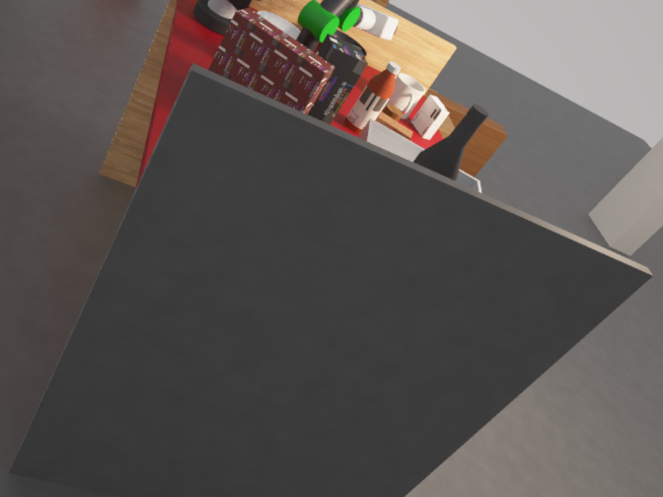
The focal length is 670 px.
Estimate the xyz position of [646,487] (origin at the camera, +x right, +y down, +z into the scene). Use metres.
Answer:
(1.097, 0.835, 2.401)

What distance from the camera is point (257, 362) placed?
1133mm

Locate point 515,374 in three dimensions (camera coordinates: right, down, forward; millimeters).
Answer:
(329, 225, 1218)

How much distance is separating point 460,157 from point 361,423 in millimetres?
533

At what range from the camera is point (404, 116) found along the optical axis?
1.765m

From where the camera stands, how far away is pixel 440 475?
6.243 feet

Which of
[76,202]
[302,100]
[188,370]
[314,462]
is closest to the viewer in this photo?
[188,370]

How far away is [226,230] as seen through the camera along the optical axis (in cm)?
94.6

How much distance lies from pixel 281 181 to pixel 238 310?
0.824ft

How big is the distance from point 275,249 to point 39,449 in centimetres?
65.3

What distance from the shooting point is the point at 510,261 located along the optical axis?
1040 mm

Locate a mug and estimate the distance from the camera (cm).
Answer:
(405,94), 172.0 cm

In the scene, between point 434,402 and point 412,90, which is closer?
point 434,402

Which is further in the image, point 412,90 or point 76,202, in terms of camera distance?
point 76,202

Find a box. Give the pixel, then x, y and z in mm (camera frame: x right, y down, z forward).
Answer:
(270, 61), at (-111, -342, 1214)

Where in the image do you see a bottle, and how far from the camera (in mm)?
(372, 99), 1491 mm

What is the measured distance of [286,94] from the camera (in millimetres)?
1232

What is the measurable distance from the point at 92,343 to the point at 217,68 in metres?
0.557

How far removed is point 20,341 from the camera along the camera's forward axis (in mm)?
1496

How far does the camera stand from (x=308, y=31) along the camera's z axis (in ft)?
4.598
